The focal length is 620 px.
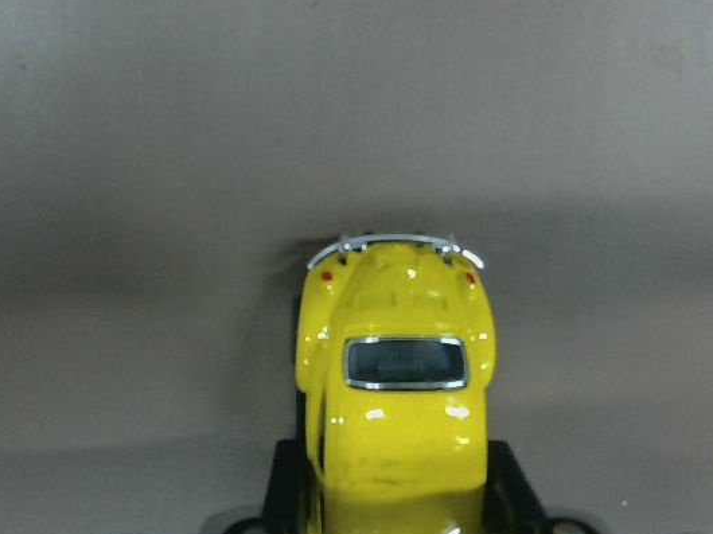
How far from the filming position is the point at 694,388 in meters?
0.184

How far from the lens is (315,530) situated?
115mm

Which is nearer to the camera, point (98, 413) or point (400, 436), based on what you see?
point (400, 436)

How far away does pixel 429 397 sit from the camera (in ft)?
0.439

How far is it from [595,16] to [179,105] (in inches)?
4.14

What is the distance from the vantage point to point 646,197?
16.8cm

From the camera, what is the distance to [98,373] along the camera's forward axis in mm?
163

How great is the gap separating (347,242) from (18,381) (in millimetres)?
94

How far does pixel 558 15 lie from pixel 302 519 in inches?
5.16

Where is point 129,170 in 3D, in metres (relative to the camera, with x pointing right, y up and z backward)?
(-0.056, 0.024, -0.151)

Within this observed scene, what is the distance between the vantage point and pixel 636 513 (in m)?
0.193

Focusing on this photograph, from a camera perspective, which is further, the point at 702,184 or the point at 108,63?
the point at 702,184

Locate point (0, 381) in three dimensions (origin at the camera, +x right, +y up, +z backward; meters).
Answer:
(-0.093, -0.030, -0.161)

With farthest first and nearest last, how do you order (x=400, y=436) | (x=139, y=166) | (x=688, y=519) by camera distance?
(x=688, y=519)
(x=139, y=166)
(x=400, y=436)

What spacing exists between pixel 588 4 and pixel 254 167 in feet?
0.302

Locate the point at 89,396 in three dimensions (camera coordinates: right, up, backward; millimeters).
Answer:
(-71, -34, -165)

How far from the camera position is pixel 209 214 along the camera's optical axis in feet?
0.512

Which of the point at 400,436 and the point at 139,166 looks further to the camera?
the point at 139,166

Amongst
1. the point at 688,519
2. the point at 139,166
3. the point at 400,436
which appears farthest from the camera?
the point at 688,519

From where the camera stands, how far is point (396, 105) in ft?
0.507

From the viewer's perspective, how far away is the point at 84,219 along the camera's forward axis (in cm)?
15.3

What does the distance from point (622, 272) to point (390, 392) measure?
3.17 inches

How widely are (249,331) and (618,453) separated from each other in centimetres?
11.4
